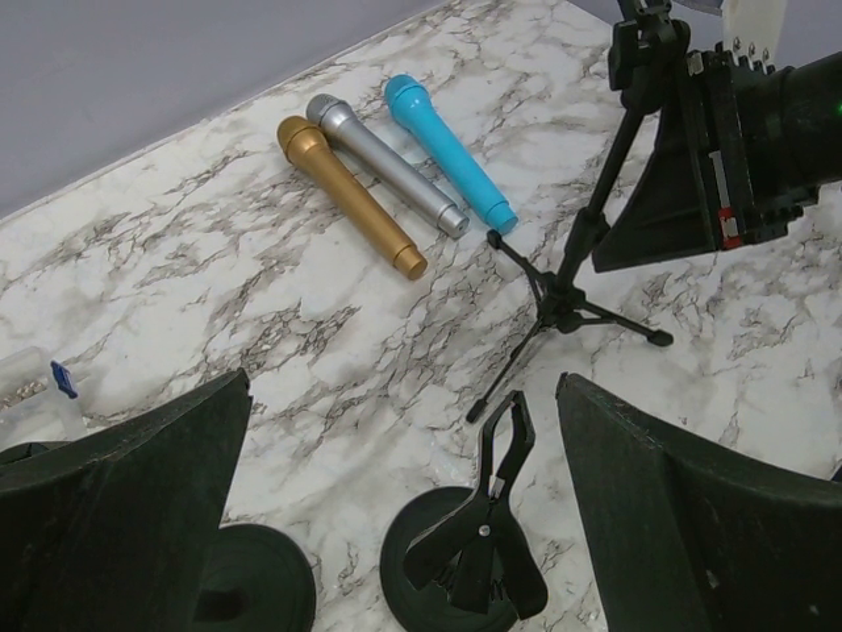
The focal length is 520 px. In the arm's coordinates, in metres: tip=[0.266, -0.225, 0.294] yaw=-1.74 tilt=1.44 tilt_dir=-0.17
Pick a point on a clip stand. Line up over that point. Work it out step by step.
Clip stand: at (461, 572)
Spot straight below the gripper: (414, 542)
Gap right in the image ≈ 0.019 m
Gap up in the image ≈ -0.041 m
Image right, in the arm's axes = (cos(yaw), sin(yaw)) = (cos(-1.74), sin(-1.74)) = (-0.168, -0.986)
Image up, in the arm's axes = (-sin(yaw), cos(yaw)) = (0.986, -0.168)
Move = gap right × image right + gap up × image up = 0.019 × (-0.168, -0.986) + (-0.041) × (0.986, -0.168) = (-0.044, -0.012) m
Target = tip + move = (0.266, -0.225) + (-0.044, -0.012) = (0.222, -0.237) m
Length of the move = √((-0.044)² + (-0.012)²) = 0.046 m
Already lined up (within 0.02 m)? 0.046 ≥ 0.02, so no
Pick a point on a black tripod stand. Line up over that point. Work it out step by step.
Black tripod stand: at (650, 42)
Spot straight below the gripper: (414, 542)
Gap right in the image ≈ 0.112 m
Gap up in the image ≈ 0.173 m
Image right, in the arm's axes = (cos(yaw), sin(yaw)) = (cos(-1.74), sin(-1.74)) = (-0.168, -0.986)
Image up, in the arm's axes = (-sin(yaw), cos(yaw)) = (0.986, -0.168)
Move = gap right × image right + gap up × image up = 0.112 × (-0.168, -0.986) + 0.173 × (0.986, -0.168) = (0.152, -0.139) m
Target = tip + move = (0.266, -0.225) + (0.152, -0.139) = (0.418, -0.364) m
Length of the move = √(0.152² + (-0.139)²) = 0.206 m
Already lined up (within 0.02 m)? 0.206 ≥ 0.02, so no
